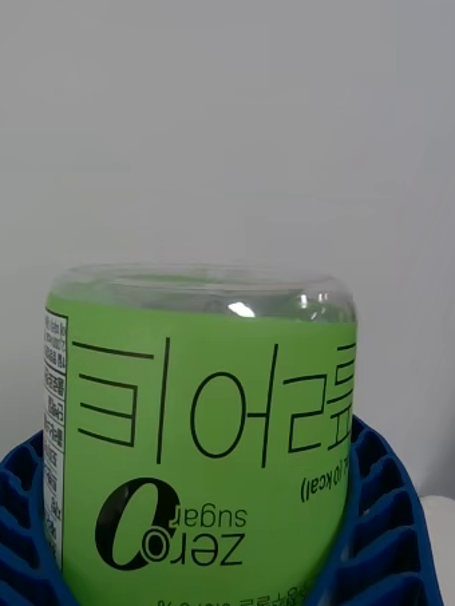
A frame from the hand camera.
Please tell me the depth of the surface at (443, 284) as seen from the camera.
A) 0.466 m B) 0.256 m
A) 0.466 m
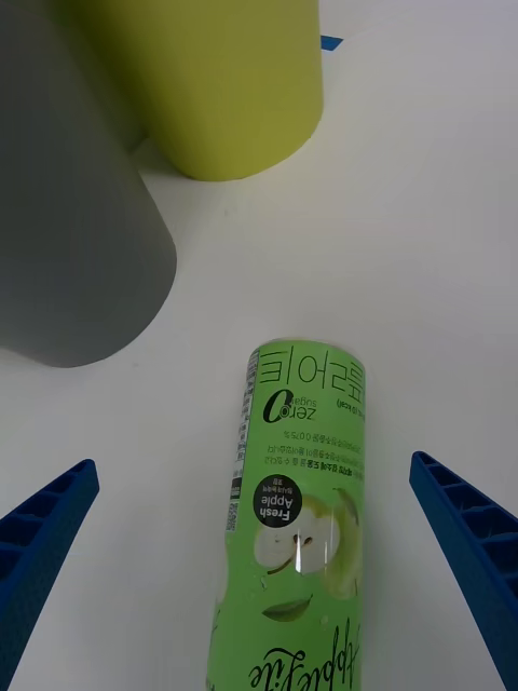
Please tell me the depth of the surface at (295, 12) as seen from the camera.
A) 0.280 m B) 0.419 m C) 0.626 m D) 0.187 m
A) 0.280 m
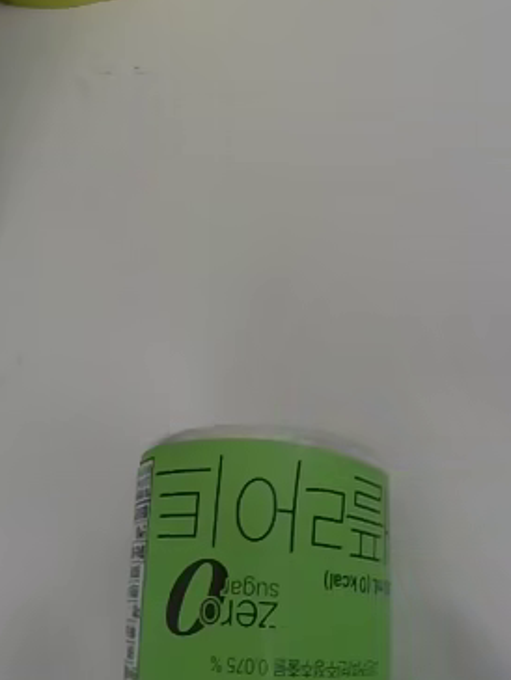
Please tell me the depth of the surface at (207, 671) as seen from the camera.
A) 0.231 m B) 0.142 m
B) 0.142 m
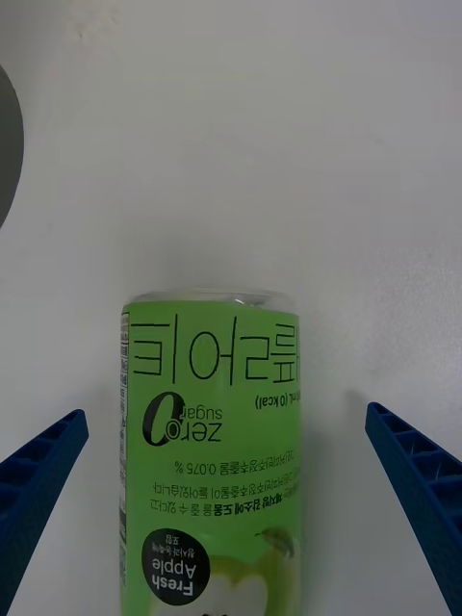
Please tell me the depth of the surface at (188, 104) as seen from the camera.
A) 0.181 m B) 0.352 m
A) 0.181 m
